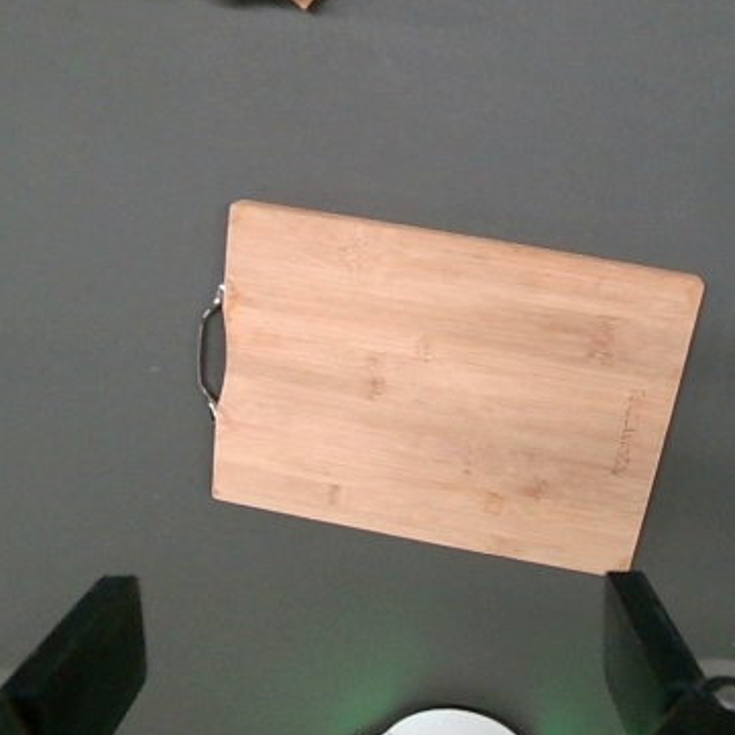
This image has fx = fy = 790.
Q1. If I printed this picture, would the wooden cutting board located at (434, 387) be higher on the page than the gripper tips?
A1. Yes

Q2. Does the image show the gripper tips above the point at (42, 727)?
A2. Yes

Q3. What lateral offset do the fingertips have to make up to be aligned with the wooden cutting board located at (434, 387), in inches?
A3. Right by 0.6 inches

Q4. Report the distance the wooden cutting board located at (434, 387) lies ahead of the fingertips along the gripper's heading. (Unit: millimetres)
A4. 410 millimetres

